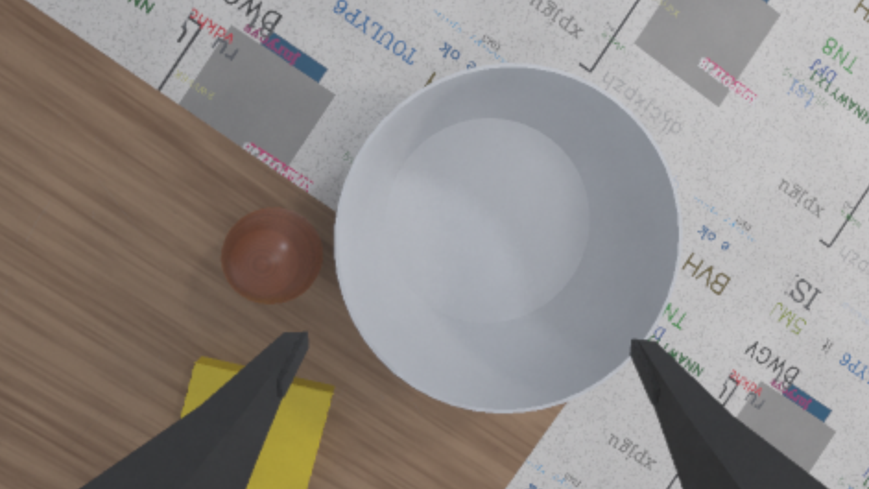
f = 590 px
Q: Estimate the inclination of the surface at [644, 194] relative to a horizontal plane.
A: 83 degrees
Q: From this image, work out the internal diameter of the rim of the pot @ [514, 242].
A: 13.2 centimeters
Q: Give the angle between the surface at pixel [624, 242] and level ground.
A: 74 degrees
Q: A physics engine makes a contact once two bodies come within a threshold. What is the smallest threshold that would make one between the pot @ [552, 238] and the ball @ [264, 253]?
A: 1.6 centimeters
